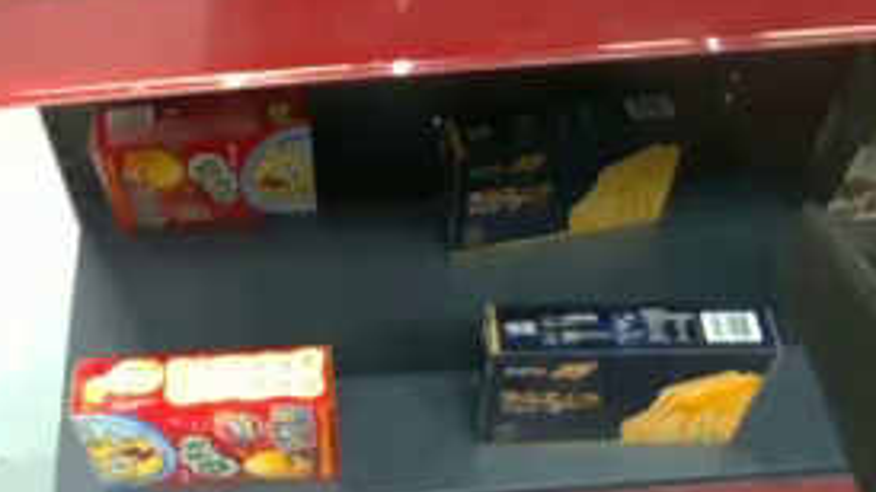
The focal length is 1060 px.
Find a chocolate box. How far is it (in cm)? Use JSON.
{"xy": [634, 375], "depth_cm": 58.9}
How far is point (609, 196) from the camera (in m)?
0.69
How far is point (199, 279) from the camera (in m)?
0.71
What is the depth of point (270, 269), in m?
0.71
